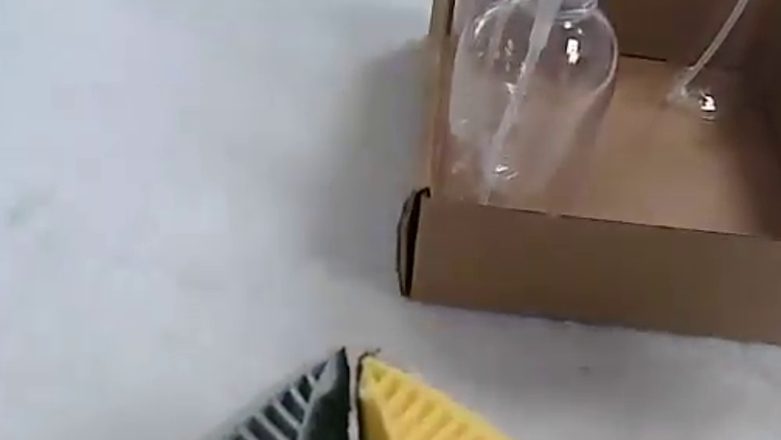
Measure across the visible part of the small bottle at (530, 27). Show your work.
Real span ~ 3.7 cm
Opposite edges: (473, 21), (614, 38)
Apparent span = sqrt((614 - 473)**2 + (38 - 21)**2) = 142 px
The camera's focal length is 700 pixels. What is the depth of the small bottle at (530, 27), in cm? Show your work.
Depth = focal length * real span / apparent span = 700 * 3.7 / 142 = 18.2 cm
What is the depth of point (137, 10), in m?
0.362
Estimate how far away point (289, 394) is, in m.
0.118
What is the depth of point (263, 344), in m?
0.238
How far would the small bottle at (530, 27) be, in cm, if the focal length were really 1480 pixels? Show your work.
Depth = focal length * real span / apparent span = 1480 * 3.7 / 142 = 38.6 cm
